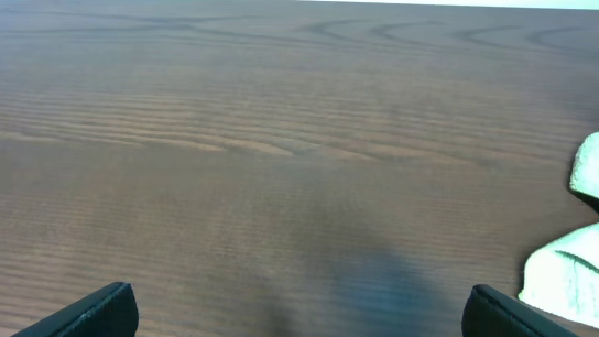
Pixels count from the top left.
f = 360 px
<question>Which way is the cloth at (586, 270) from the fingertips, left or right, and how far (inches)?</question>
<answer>7.7 right</answer>
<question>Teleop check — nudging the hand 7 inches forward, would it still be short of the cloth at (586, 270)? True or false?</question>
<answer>false</answer>
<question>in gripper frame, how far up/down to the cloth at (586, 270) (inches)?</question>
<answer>3.6 down</answer>
